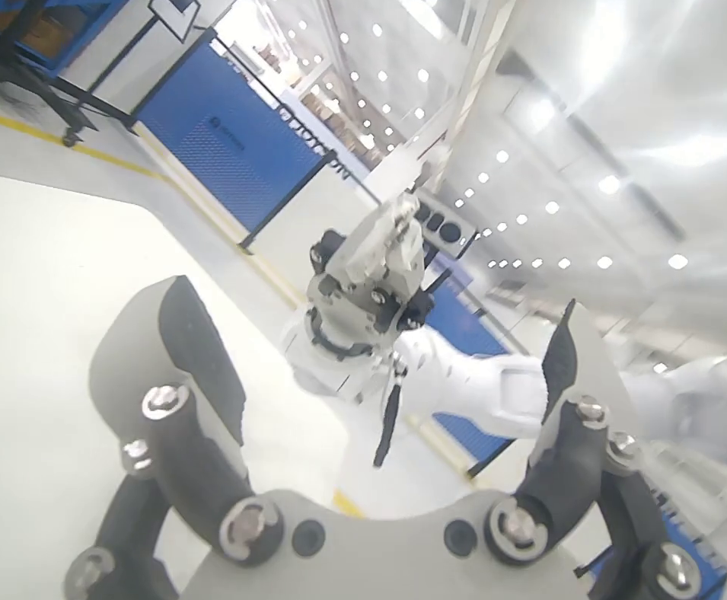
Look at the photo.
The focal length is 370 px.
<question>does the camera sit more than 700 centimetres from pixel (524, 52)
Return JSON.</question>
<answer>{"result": false}</answer>
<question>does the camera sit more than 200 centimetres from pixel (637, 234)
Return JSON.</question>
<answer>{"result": true}</answer>
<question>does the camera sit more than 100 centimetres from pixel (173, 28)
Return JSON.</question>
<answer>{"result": true}</answer>
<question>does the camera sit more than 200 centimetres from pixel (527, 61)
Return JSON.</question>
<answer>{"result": true}</answer>
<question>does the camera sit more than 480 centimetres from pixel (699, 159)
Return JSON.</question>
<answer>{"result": false}</answer>
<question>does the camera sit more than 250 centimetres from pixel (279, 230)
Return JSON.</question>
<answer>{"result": true}</answer>
